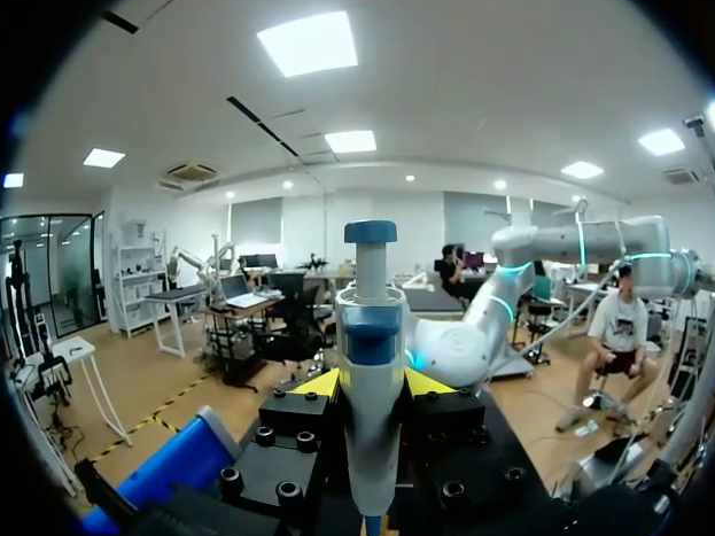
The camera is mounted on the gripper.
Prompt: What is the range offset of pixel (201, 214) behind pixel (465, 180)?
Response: 0.71 metres.

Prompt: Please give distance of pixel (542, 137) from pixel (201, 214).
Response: 6.54 metres.

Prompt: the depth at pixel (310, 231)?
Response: 5.43 metres.

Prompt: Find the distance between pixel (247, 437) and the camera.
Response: 0.46 metres.

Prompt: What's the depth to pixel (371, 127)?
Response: 2.53 metres.

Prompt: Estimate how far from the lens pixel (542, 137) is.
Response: 1.98 metres.

